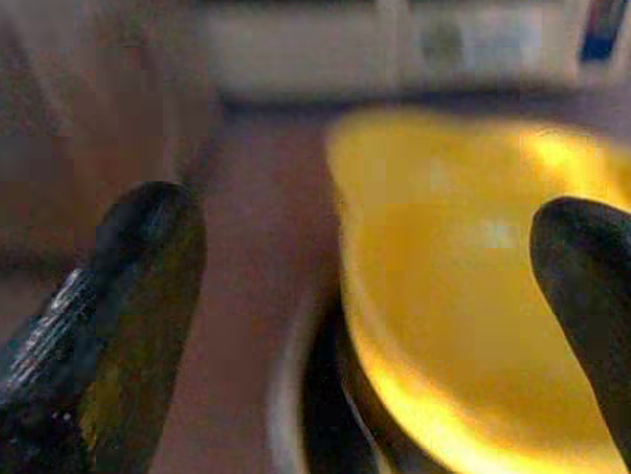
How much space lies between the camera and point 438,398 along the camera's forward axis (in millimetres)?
131

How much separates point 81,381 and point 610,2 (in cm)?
26.8

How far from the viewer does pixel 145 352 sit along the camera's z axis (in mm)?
73

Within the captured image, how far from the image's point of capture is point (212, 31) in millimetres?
254

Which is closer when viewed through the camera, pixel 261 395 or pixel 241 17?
pixel 261 395

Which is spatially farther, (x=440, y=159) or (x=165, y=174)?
(x=165, y=174)

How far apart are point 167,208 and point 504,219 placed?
12.7 centimetres

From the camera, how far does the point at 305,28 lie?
25.0 cm

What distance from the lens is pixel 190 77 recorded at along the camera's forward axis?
22.1 centimetres

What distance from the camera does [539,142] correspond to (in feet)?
0.578

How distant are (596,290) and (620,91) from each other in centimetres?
26.4

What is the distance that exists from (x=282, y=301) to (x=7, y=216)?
0.329ft

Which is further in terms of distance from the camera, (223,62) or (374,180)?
(223,62)

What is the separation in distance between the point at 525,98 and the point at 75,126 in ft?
0.739

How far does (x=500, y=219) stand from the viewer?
0.596 feet

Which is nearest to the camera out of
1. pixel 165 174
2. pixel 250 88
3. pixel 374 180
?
pixel 374 180

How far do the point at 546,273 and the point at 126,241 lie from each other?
0.070 meters

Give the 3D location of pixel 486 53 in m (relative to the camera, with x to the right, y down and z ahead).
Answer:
(0.081, -0.087, 0.256)

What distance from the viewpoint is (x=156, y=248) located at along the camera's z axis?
0.257 ft

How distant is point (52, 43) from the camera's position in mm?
157

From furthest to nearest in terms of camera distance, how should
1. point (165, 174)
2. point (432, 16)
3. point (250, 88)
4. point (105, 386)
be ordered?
point (250, 88) > point (432, 16) > point (165, 174) > point (105, 386)

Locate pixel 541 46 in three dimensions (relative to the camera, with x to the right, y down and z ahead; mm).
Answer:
(107, -90, 254)

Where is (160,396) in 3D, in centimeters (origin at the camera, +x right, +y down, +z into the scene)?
(-2.1, 2.2, 8.0)
